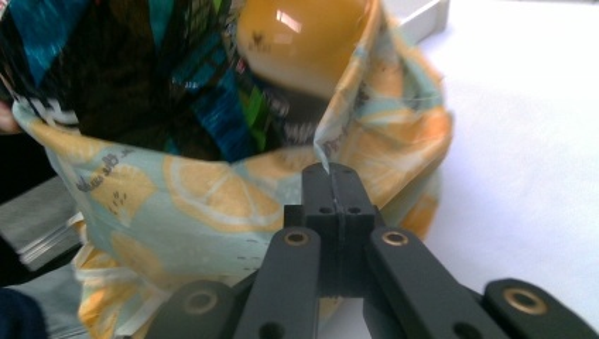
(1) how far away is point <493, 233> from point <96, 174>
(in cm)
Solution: 20.7
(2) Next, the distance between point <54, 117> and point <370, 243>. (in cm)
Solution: 13.1
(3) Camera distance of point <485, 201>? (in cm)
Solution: 19.3
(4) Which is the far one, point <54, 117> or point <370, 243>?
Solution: point <54, 117>
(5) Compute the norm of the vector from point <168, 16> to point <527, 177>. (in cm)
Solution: 22.6
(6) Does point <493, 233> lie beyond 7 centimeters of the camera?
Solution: Yes
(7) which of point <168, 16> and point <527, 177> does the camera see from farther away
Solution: point <527, 177>
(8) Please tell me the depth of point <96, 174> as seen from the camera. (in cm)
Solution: 12.8
